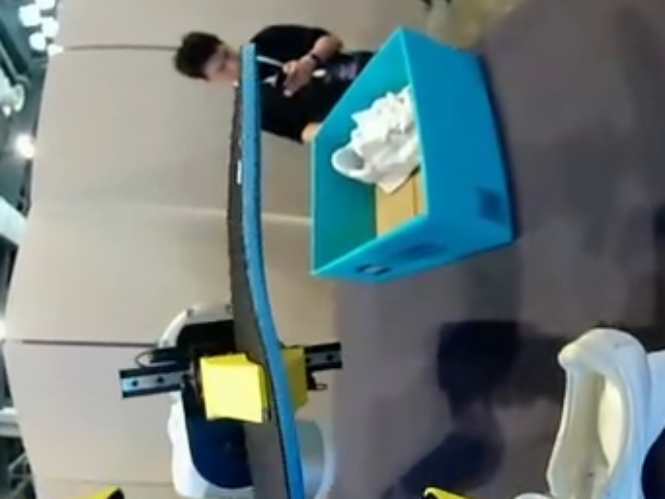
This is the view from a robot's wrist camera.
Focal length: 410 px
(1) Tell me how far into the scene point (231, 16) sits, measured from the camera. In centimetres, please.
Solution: It's roughly 176.5 centimetres from the lens.
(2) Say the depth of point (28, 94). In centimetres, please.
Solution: 426.8 centimetres.
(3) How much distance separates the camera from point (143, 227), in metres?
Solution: 1.713 metres from the camera.
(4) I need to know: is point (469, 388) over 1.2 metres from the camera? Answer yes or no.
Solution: No
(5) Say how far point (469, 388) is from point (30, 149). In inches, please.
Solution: About 236.6 inches.
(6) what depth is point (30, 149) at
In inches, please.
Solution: About 174.8 inches.
